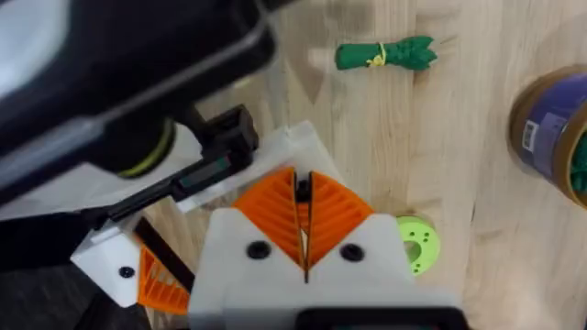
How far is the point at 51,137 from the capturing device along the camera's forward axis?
0.219 feet

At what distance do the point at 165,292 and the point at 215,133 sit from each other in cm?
12.6

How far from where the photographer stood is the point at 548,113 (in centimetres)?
33.2

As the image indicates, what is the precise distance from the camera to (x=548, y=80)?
0.367 m

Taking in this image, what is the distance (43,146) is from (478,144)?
427 millimetres

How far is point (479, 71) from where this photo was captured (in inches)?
14.44

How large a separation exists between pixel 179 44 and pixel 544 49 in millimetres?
429

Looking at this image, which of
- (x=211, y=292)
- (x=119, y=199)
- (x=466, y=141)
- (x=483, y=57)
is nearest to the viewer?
(x=211, y=292)

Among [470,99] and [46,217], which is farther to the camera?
[46,217]

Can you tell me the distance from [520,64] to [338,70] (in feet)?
0.662

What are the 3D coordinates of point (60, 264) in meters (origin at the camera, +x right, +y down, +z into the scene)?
(-1.078, 0.474, 1.519)

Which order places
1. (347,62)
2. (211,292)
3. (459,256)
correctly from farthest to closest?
(459,256)
(347,62)
(211,292)

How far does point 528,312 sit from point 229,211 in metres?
0.586

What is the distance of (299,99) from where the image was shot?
14.26 inches

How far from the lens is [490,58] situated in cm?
36.2

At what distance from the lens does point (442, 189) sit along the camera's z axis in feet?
1.378

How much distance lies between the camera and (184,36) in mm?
62

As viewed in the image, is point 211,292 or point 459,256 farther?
point 459,256

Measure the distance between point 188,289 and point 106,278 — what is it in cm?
5.4

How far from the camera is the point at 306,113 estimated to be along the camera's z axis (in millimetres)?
369

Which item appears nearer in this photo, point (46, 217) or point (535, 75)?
point (535, 75)

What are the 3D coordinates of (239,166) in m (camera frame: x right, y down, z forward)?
(-0.034, 0.004, 0.198)

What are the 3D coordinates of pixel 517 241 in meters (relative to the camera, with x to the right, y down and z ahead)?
(0.303, 0.112, 0.461)
